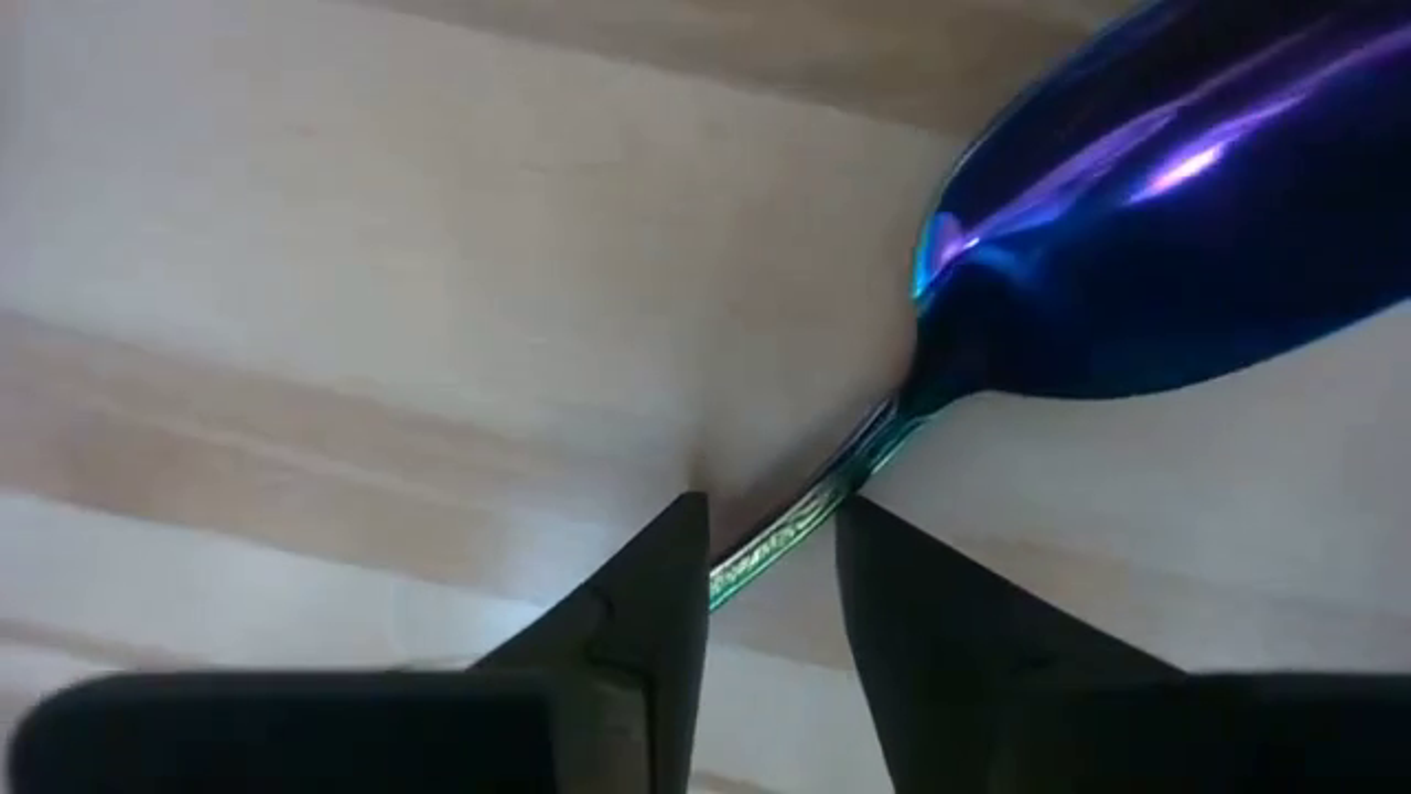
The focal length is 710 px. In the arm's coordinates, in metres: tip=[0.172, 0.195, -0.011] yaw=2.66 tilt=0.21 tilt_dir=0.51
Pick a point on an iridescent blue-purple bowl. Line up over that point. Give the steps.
Iridescent blue-purple bowl: at (1147, 221)
Where the gripper would land: (780, 519)
Error right in the picture: about 0.036 m
Error up in the picture: about 0.049 m
Picture right, in the arm's axes = (cos(yaw), sin(yaw)) = (cos(2.66), sin(2.66)) = (-0.886, 0.463)
Picture up, in the arm's axes = (-sin(yaw), cos(yaw)) = (-0.463, -0.886)
Move = error right * picture right + error up * picture up = 0.036 * (-0.886, 0.463) + 0.049 * (-0.463, -0.886) = (-0.055, -0.027) m
Goal = tip + move = (0.172, 0.195) + (-0.055, -0.027) = (0.117, 0.168) m
Length of the move = sqrt((-0.055)^2 + (-0.027)^2) = 0.061 m
Lined up already (within 0.02 m)? 0.061 >= 0.02, so no
